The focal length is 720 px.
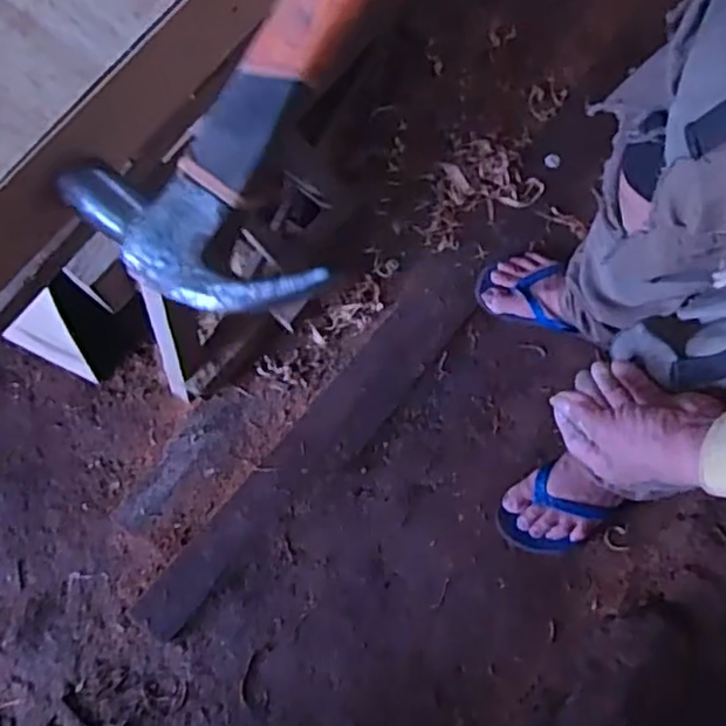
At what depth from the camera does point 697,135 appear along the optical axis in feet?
1.501

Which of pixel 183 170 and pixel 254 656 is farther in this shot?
pixel 254 656

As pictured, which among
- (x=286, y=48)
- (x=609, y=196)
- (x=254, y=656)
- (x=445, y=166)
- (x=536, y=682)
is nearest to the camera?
(x=286, y=48)

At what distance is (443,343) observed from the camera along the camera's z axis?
1.140 m

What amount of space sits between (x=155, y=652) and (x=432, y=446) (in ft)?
1.675

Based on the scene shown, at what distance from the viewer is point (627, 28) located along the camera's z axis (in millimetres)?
1251

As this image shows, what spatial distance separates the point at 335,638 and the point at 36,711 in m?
0.479

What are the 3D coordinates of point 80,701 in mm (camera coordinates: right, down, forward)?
(-425, 509, 1087)

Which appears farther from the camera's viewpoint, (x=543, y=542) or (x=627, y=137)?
(x=543, y=542)

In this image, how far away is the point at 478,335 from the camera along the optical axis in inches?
45.17

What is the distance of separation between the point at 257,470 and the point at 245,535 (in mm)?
98

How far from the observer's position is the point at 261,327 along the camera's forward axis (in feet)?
3.747

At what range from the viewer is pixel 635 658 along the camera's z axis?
2.892 ft

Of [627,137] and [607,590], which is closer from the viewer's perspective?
[627,137]

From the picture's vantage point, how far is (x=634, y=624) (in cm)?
90.6

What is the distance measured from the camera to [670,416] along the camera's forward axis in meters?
0.510

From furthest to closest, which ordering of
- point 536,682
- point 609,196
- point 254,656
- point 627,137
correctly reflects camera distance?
point 254,656, point 536,682, point 609,196, point 627,137

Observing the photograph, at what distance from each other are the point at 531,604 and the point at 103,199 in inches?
33.94

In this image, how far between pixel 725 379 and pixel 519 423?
57.1 centimetres

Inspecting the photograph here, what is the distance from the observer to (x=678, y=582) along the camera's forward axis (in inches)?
36.89

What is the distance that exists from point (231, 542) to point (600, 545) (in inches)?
20.68

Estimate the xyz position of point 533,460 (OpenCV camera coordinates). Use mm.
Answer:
(253, 145, 1076)

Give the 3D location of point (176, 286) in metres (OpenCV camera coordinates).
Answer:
(-0.077, -0.032, 0.298)
